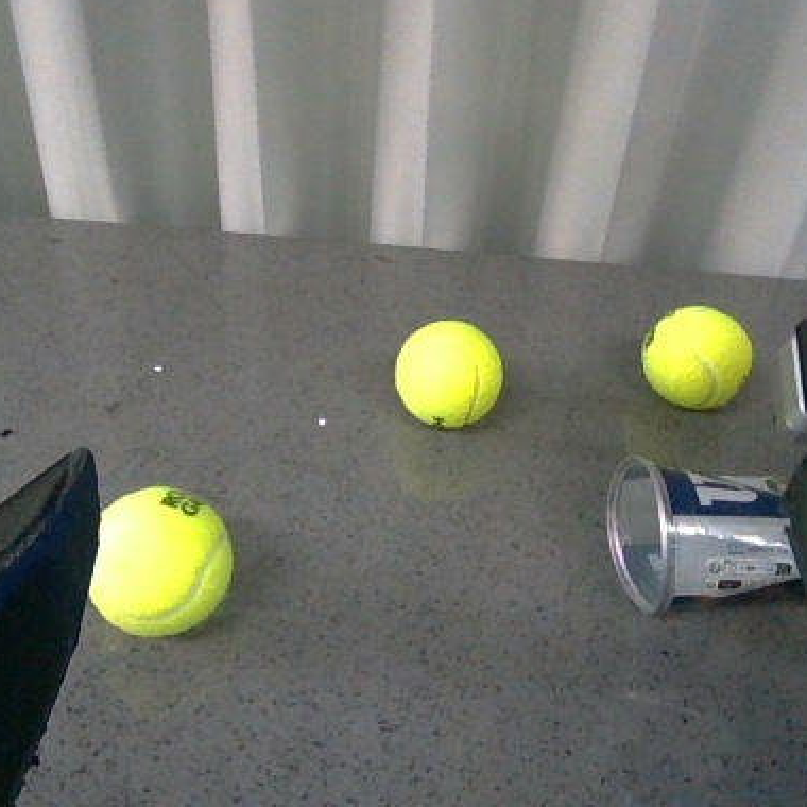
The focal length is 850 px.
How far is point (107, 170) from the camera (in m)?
0.73
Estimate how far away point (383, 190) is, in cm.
73.0
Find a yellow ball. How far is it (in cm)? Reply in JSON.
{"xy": [164, 553], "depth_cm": 36.4}
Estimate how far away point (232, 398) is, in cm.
55.3
